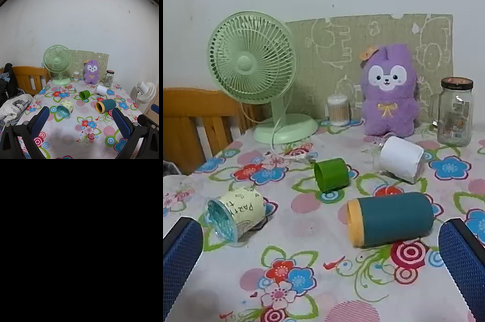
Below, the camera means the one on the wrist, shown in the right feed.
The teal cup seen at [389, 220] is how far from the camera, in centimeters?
The camera is 33.2 centimeters from the teal cup seen at [389, 220].
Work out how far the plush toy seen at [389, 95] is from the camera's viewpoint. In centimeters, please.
It's roughly 62.8 centimeters from the lens.
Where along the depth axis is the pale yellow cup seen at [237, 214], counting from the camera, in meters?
0.363 meters from the camera.
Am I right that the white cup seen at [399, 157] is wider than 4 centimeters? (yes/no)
Yes.
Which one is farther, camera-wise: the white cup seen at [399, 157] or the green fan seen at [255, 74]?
Farther: the green fan
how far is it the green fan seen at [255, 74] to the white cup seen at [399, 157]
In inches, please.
13.5 inches
